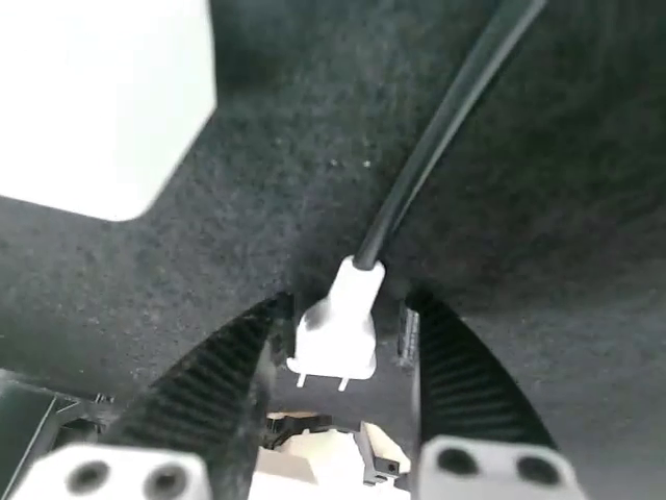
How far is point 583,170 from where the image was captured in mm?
83

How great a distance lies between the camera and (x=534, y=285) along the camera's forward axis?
11.0 centimetres

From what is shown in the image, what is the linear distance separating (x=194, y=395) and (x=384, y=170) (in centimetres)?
5.7

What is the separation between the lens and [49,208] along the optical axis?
0.387ft

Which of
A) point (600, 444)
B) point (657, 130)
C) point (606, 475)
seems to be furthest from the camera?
point (606, 475)

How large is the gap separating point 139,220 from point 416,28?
0.261 feet

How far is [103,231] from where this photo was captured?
122 millimetres

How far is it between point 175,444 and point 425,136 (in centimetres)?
6.8

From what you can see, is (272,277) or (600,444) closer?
(272,277)

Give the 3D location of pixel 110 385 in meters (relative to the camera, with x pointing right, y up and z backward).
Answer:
(-0.099, -0.065, -0.217)

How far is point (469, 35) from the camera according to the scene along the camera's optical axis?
0.224ft

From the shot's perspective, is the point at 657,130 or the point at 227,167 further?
the point at 227,167

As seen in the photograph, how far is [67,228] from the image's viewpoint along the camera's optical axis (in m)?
0.123

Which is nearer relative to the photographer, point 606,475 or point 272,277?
point 272,277

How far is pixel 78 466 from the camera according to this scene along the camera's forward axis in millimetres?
76

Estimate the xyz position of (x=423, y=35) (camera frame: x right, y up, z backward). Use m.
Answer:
(0.014, 0.030, -0.069)

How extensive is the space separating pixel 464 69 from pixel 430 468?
0.206 feet

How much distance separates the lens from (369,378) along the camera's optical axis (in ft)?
0.545

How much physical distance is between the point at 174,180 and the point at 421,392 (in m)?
0.068

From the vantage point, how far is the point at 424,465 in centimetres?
7.6

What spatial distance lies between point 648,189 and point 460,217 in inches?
1.28

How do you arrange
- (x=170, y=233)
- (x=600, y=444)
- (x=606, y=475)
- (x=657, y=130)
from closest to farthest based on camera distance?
(x=657, y=130), (x=170, y=233), (x=600, y=444), (x=606, y=475)

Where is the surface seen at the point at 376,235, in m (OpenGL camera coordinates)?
(0.011, 0.001, -0.102)
